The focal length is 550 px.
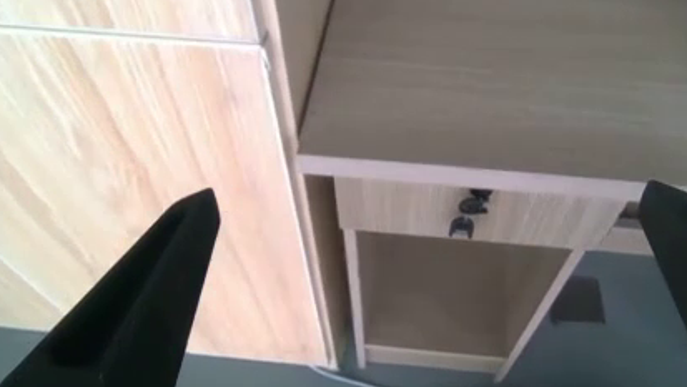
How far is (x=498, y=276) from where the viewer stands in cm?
104.9

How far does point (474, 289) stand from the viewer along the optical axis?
1035 millimetres

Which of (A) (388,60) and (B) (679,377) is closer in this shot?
(A) (388,60)

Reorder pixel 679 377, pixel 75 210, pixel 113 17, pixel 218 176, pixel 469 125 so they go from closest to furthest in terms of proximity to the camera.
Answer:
pixel 113 17 < pixel 469 125 < pixel 218 176 < pixel 75 210 < pixel 679 377

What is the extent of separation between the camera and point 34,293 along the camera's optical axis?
879 mm

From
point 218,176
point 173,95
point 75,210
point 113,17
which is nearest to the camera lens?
point 113,17

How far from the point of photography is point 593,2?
61.7 centimetres

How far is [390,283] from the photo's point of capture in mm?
1048

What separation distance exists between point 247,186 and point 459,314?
1.936 ft

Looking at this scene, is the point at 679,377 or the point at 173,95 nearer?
the point at 173,95

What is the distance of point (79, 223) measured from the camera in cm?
67.2

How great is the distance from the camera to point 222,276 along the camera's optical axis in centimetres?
74.4

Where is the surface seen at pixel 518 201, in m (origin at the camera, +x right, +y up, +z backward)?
(0.168, -0.009, -0.529)

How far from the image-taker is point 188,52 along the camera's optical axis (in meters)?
0.433

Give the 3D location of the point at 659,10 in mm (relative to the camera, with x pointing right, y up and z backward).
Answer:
(347, 201, -606)

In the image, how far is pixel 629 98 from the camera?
52.7cm

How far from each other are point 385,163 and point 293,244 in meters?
0.205

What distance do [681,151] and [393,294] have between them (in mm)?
630

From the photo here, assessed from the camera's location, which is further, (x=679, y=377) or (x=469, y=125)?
(x=679, y=377)

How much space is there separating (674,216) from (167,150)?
0.484 meters

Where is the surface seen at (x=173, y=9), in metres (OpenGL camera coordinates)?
(-0.117, 0.127, -0.402)

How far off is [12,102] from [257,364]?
0.743 m

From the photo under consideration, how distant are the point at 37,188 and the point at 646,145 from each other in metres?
0.615
